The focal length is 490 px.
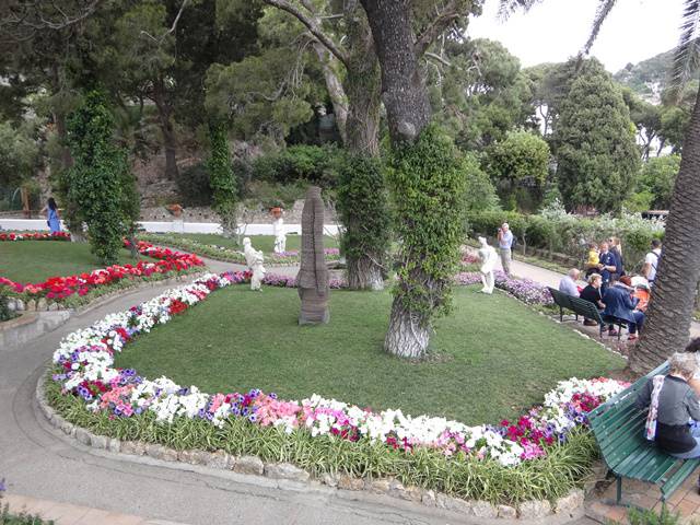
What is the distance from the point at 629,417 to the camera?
4.71 metres

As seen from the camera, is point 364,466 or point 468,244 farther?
point 468,244

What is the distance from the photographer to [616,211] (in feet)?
98.4

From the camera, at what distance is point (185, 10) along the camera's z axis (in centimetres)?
2173

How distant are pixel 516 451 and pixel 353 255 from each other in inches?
294

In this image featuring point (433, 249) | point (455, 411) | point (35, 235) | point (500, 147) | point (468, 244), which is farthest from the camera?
point (500, 147)

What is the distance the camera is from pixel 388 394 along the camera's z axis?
5844 mm

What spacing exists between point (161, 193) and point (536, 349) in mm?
26421

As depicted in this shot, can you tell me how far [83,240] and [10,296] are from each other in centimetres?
860

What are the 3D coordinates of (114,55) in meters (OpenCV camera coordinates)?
(-6.16, -5.42, 12.82)

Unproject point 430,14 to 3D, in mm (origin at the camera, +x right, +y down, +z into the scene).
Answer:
(1749, -5389, 10672)

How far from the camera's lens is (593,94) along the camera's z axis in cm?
3042

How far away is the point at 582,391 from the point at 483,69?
109ft

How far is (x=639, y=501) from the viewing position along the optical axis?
4.33 m

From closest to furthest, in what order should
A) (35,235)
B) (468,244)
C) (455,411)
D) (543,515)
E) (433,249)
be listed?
(543,515) → (455,411) → (433,249) → (35,235) → (468,244)

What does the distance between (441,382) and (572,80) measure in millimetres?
31583

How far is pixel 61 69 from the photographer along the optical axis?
12305mm

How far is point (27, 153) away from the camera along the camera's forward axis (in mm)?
31203

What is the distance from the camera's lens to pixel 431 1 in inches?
368

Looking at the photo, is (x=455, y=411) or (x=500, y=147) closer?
(x=455, y=411)

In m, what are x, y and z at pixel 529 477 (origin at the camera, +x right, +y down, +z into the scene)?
(1.56, 1.86, 4.25)

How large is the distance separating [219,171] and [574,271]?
14.9 m

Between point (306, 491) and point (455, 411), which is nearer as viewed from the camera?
point (306, 491)
